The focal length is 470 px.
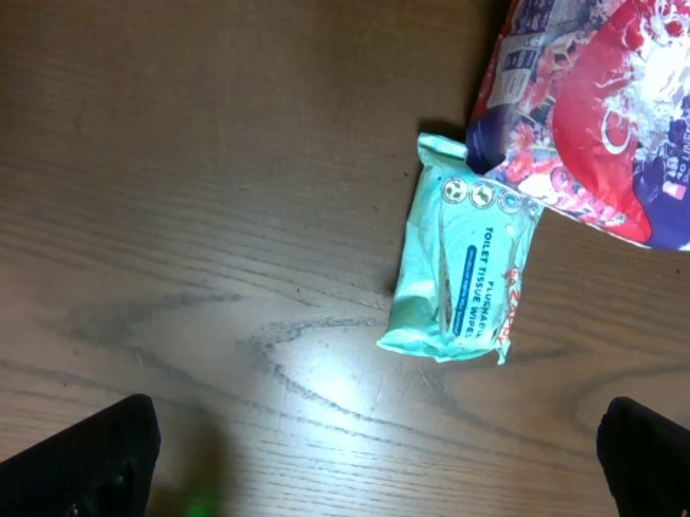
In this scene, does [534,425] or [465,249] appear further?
[534,425]

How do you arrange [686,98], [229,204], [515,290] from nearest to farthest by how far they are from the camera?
1. [686,98]
2. [515,290]
3. [229,204]

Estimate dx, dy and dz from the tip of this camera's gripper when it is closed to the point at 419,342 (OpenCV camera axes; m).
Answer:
(0.036, 0.012, 0.161)

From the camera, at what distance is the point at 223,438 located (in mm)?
312

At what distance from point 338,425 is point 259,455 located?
5.7cm

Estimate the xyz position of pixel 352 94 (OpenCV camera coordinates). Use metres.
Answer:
(0.005, -0.091, 0.257)

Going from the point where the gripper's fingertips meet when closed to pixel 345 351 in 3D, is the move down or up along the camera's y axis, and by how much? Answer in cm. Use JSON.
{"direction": "down", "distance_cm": 2.5}

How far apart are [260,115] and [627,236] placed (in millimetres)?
200

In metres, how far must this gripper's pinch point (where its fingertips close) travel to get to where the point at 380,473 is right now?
0.252

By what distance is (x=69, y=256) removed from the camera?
28.1cm

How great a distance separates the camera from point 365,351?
0.971 feet

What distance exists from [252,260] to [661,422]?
0.234 m

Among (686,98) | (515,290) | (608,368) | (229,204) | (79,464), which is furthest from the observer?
(608,368)

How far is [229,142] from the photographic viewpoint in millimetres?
264

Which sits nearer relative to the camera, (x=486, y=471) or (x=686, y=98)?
(x=686, y=98)

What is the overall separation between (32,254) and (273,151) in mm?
153

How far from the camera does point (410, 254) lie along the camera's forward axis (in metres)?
0.261

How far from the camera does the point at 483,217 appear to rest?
24.0 centimetres

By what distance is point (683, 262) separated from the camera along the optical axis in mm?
280

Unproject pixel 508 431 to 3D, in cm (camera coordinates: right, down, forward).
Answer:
(11.1, 11.8, 31.0)

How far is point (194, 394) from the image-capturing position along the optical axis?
0.997 ft

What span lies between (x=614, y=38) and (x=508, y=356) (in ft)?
0.626

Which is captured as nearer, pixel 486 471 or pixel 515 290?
pixel 515 290

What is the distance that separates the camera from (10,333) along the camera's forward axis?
0.294m

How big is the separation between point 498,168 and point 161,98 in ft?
0.596

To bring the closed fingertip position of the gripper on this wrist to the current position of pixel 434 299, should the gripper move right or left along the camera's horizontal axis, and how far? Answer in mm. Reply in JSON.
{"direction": "right", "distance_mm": 44}

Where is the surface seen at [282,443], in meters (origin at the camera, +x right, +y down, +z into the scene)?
(-0.041, 0.123, 0.313)
